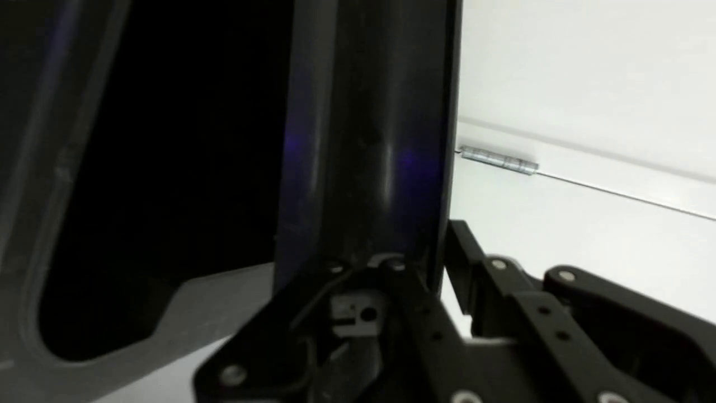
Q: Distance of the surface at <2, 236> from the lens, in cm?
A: Maybe 16.5 centimeters.
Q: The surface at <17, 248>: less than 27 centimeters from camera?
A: yep
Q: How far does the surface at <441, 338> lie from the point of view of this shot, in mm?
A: 87 millimeters from the camera.
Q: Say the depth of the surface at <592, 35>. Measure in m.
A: About 0.646 meters from the camera.
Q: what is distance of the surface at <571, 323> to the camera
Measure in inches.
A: Around 3.7 inches.
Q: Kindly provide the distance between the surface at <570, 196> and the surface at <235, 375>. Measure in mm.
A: The distance is about 660 millimeters.
